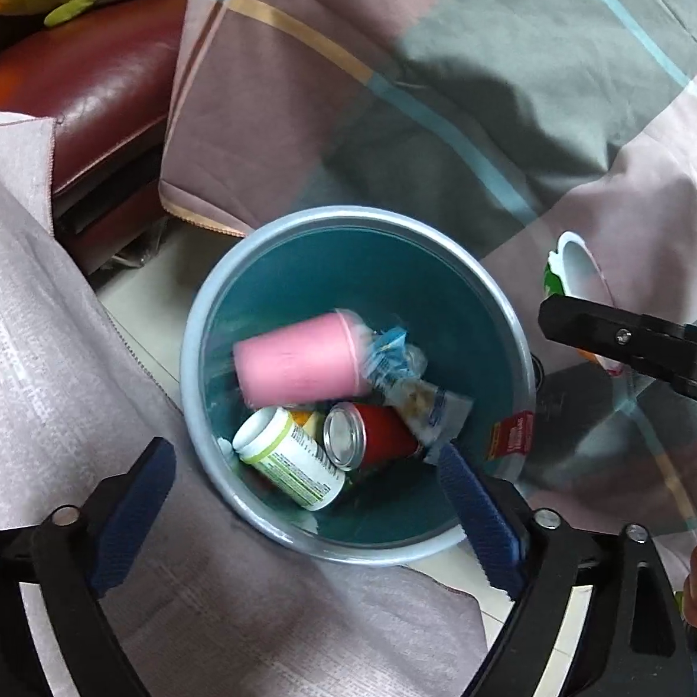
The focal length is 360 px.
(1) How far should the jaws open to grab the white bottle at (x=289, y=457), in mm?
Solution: ~47 millimetres
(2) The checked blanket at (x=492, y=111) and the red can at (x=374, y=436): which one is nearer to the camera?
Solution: The checked blanket
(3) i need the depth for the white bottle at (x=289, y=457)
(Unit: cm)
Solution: ~26 centimetres
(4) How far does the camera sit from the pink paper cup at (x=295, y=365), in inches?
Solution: ~10 inches
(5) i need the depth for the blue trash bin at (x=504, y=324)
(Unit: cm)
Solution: ~24 centimetres
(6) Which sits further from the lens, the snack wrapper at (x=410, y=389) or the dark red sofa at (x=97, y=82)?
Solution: The dark red sofa
